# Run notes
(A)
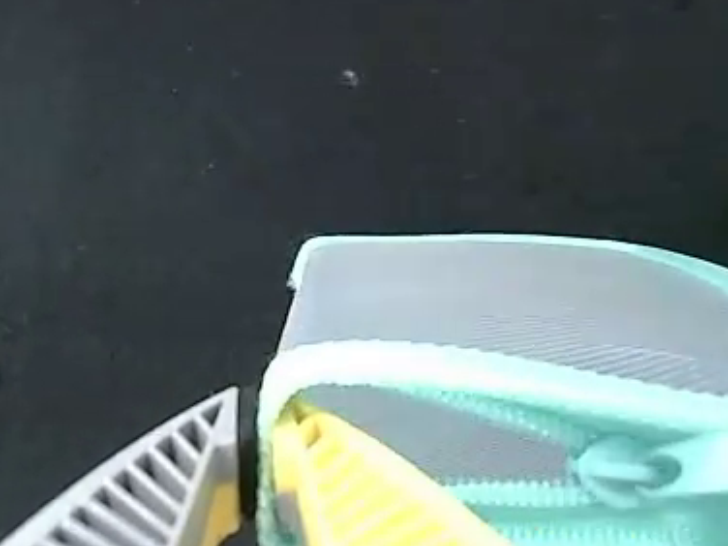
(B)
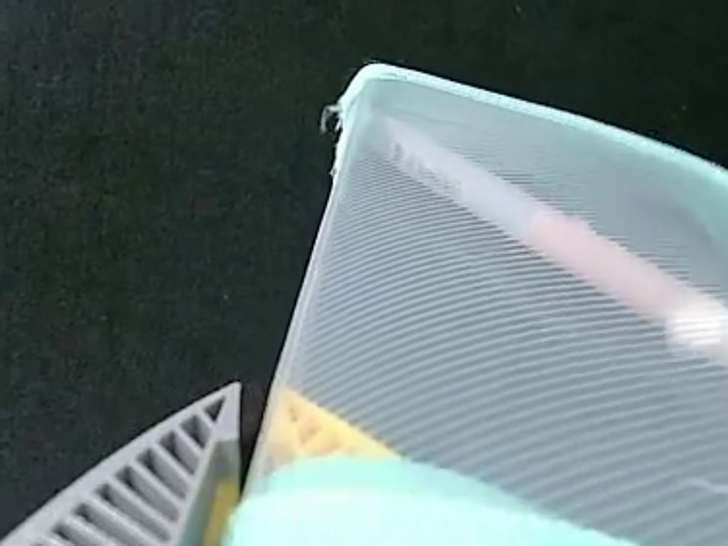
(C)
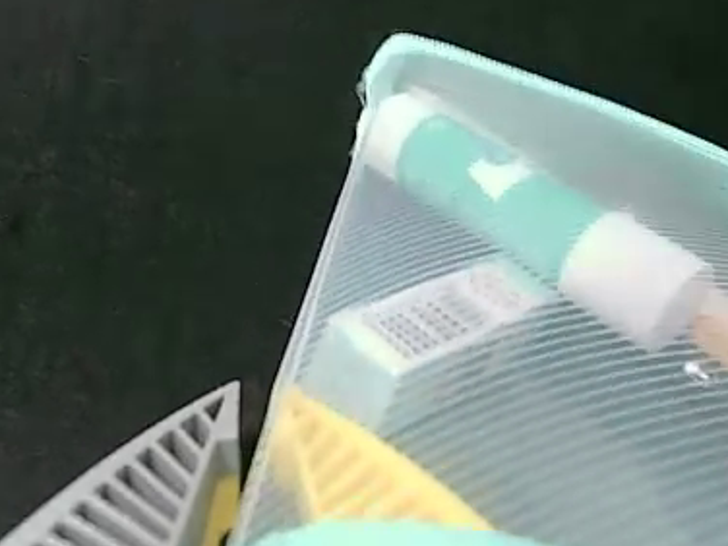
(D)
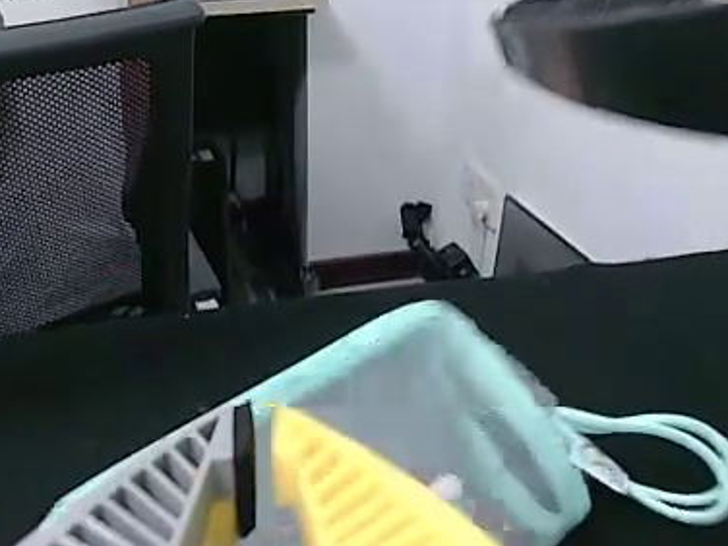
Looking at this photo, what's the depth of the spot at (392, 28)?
181.8 cm.
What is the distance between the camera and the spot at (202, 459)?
11.5 cm.
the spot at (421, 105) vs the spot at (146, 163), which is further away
The spot at (421, 105).
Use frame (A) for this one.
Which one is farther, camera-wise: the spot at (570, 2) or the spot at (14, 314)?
The spot at (570, 2).
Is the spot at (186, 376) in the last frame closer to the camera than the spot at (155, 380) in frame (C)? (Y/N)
N.
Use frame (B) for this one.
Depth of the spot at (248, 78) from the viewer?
26.4 cm.
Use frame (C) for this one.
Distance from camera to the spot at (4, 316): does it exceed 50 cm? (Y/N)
N.
